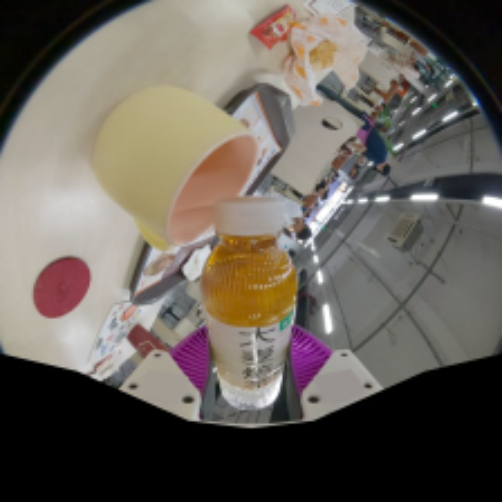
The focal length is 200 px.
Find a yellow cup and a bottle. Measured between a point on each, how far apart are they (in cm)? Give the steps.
Yellow cup: pixel (166, 155), depth: about 7.5 cm
Bottle: pixel (247, 283), depth: about 8.7 cm
Gap across the image: about 6.8 cm
Depth gap = 8.7 - 7.5 = 1.2 cm
Distance = sqrt(gap across the image^2 + depth gap^2) = sqrt(6.8^2 + 1.2^2) = 6.9 cm
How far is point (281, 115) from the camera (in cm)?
25.2
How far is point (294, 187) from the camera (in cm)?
62.1
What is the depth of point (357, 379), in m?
0.068
